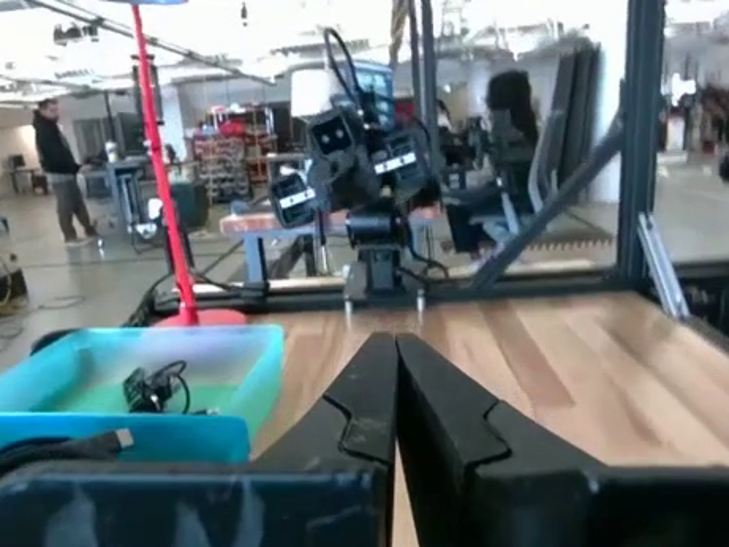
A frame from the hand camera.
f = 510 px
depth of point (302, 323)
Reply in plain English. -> 756 millimeters or so.
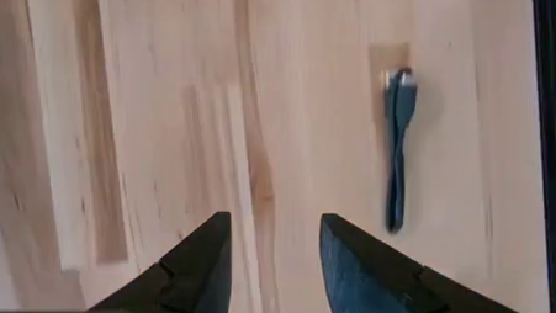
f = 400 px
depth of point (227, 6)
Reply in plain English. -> 276 millimeters or so.
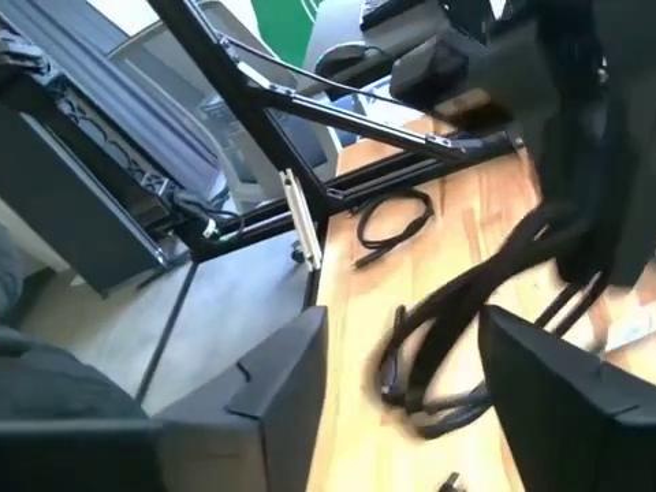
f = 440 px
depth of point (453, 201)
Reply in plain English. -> 596 millimeters or so.
